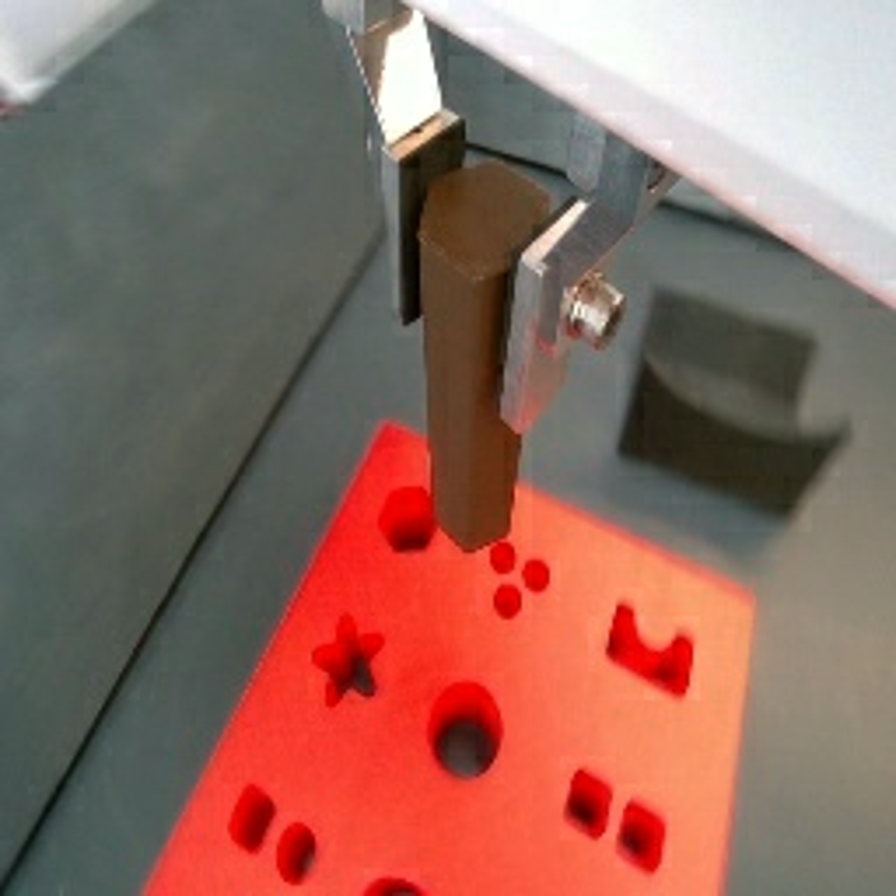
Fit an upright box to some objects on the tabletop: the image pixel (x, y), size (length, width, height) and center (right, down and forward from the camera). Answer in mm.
- dark curved block: [715, 393], [117, 110, 65], [196, -35, 388] mm

